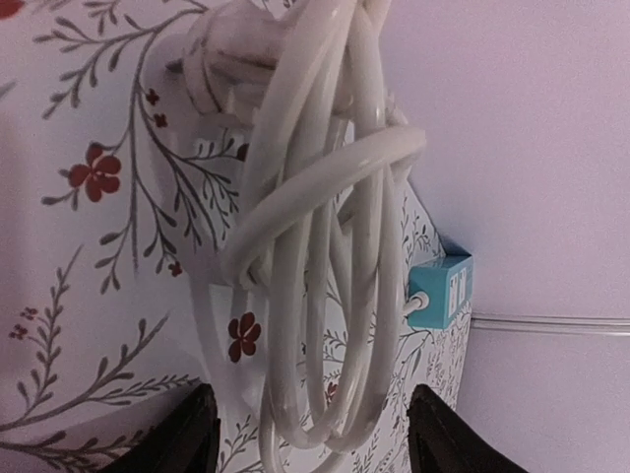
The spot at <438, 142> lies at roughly 204 mm from the camera.
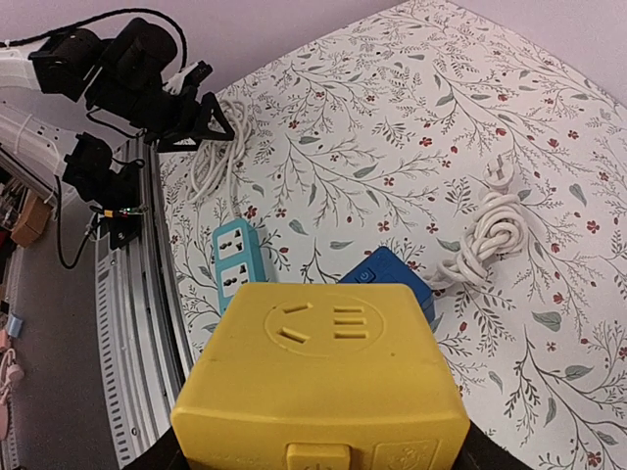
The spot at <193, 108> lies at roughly 395 mm from the camera.
